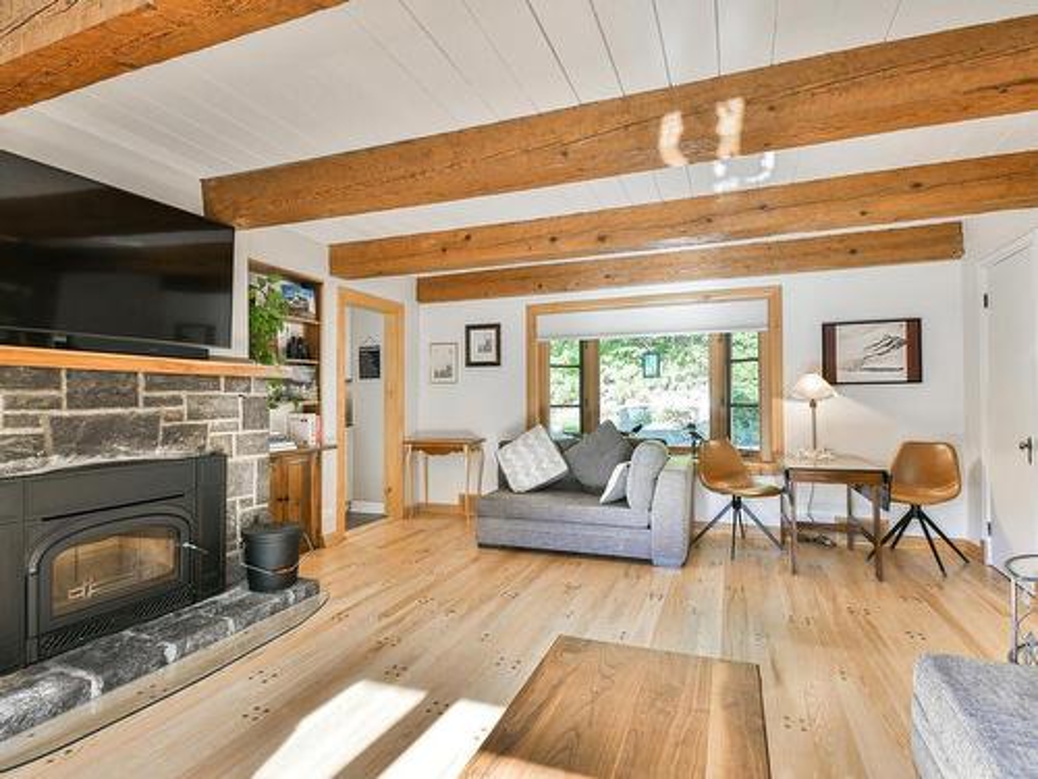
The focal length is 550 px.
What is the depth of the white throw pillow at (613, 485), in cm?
403.5
